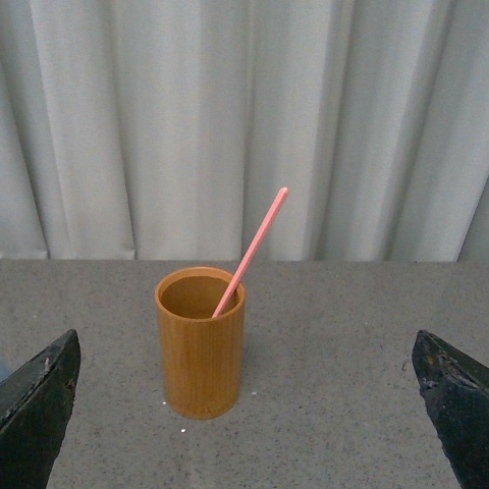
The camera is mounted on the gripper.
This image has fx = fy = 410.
Find the true width of the cup seen at (201, 343).
(1) 7.5cm
(2) 4.0cm
(3) 13.9cm
1
Tell me the distance between the cup seen at (201, 343) and the pink chopstick seen at (271, 214).
(1) 6.6cm
(2) 12.8cm
2
what length is the cup seen at (201, 343)
(1) 15.0cm
(2) 9.9cm
1
Range to the pink chopstick?
(1) 9.2cm
(2) 35.8cm
(3) 14.5cm
(4) 22.8cm
2
